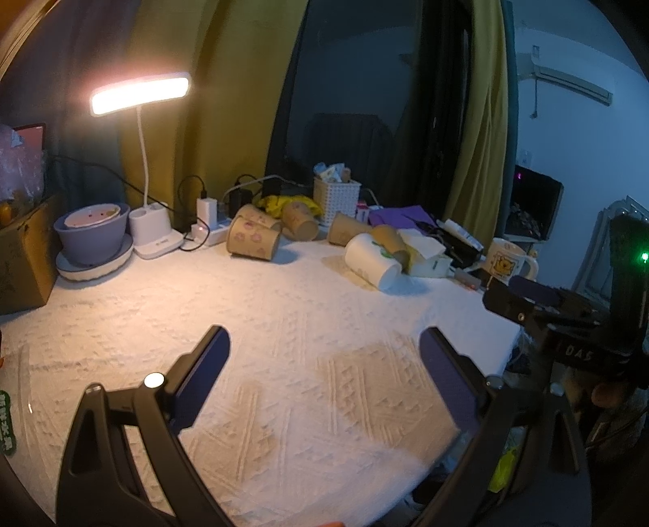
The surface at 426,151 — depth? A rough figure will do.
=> 103 centimetres
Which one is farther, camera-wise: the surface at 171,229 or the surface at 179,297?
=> the surface at 171,229
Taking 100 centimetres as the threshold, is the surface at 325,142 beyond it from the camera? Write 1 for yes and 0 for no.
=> 0
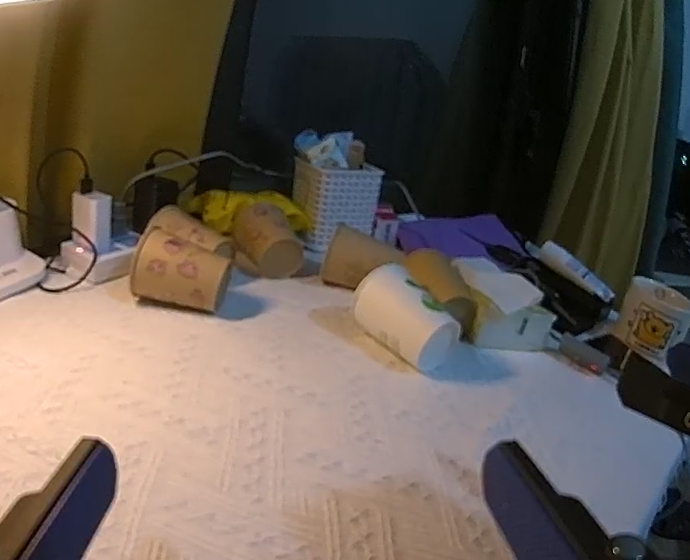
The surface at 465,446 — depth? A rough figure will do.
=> 33 centimetres
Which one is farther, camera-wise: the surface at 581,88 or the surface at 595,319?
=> the surface at 581,88
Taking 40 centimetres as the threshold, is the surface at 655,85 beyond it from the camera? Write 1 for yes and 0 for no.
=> 1
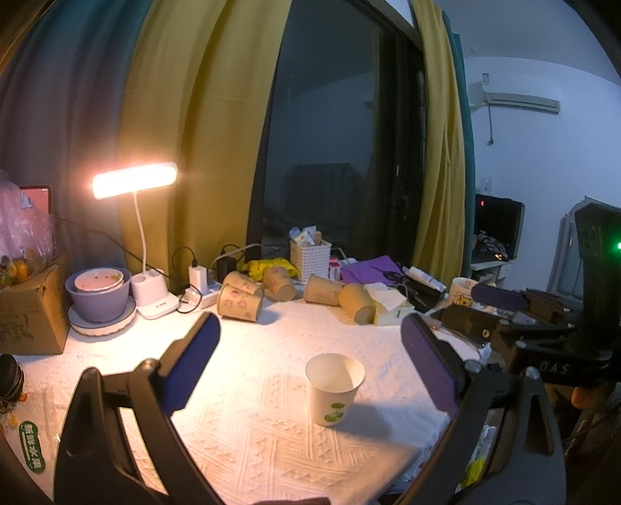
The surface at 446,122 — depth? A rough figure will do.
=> 100 centimetres
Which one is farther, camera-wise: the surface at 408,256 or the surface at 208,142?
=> the surface at 408,256
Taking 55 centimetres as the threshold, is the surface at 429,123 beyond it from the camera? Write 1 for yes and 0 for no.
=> 1
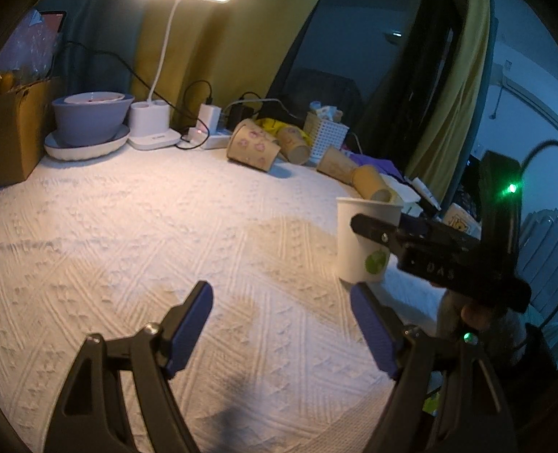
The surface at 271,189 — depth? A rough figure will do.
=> 35 centimetres
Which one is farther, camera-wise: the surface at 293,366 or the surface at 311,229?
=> the surface at 311,229
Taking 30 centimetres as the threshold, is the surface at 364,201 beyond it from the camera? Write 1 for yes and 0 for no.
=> 0
